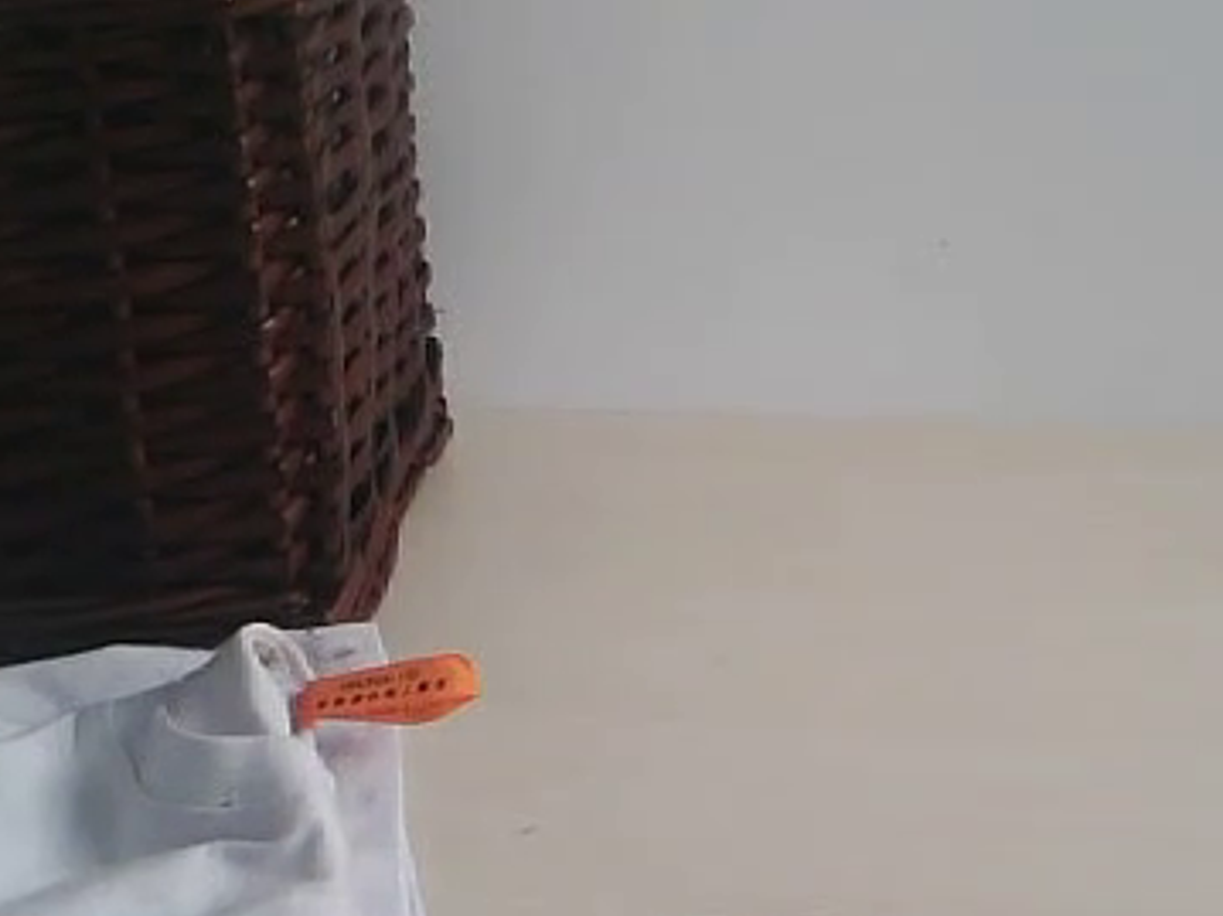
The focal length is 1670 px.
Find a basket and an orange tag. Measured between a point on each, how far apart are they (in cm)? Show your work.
Basket: pixel (28, 209), depth ≈ 43.7 cm
Orange tag: pixel (390, 692), depth ≈ 45.7 cm
Gap in the image plane ≈ 15.4 cm
Depth gap = 45.7 - 43.7 = 2.0 cm
Straight-line distance = √(gap in the image plane² + depth gap²) = √(15.4² + 2.0²) = 15.5 cm
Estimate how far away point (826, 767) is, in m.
0.49
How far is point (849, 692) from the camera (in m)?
0.53
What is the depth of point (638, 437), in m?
0.70
